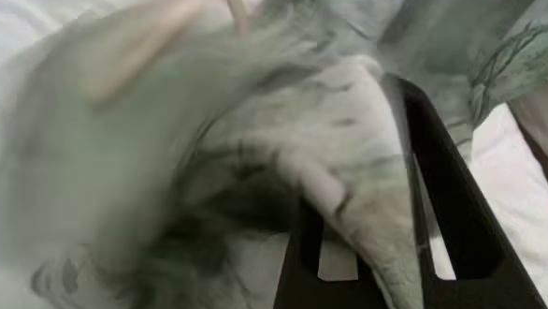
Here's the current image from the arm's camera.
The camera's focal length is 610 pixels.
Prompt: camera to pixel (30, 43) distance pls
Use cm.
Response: In this image, the depth of pixel (30, 43) is roughly 49.5 cm.

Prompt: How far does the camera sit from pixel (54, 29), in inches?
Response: Pixel (54, 29) appears at a camera distance of 20.1 in.

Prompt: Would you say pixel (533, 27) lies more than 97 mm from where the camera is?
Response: yes

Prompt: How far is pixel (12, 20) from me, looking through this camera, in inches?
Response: Pixel (12, 20) appears at a camera distance of 19.6 in.

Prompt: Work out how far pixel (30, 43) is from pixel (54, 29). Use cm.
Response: The actual distance between pixel (30, 43) and pixel (54, 29) is close to 2.4 cm.

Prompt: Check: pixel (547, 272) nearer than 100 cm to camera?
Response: yes

